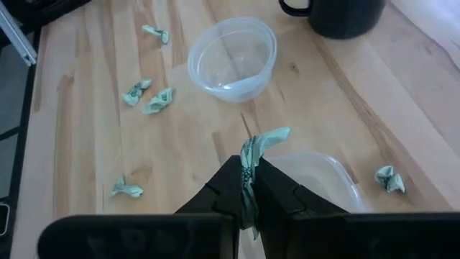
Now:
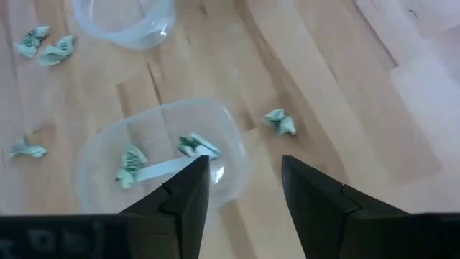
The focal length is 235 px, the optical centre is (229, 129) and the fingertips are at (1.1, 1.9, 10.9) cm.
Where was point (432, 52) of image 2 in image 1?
out of view
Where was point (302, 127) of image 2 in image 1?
[411, 186]
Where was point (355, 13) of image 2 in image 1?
[455, 72]
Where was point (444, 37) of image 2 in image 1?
out of view
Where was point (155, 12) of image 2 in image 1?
[258, 76]
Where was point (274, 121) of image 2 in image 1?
[382, 177]
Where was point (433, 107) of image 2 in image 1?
out of view
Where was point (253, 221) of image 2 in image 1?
out of view
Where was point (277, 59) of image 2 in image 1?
[374, 115]
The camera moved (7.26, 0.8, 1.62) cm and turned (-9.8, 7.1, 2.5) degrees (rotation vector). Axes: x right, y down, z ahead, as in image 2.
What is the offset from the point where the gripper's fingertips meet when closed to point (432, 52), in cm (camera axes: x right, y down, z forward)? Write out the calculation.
Same point in image 1: out of view, so can't triangulate
Depth ≈ 21.4 cm
Right of the camera ≈ 18.8 cm
Down from the camera ≈ -7.1 cm
From the fingertips = (right, down, depth) - fingertips = (18.8, -7.1, 21.4) - (1.1, 1.9, 10.9) = (17.7, -9.0, 10.5) cm
Between the fingers? no
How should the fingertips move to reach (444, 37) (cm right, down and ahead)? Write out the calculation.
Same point in image 1: out of view, so can't triangulate
Depth ≈ 21.4 cm
Right of the camera ≈ 19.9 cm
Down from the camera ≈ -8.5 cm
From the fingertips = (right, down, depth) - fingertips = (19.9, -8.5, 21.4) - (1.1, 1.9, 10.9) = (18.8, -10.4, 10.5) cm
Between the fingers? no
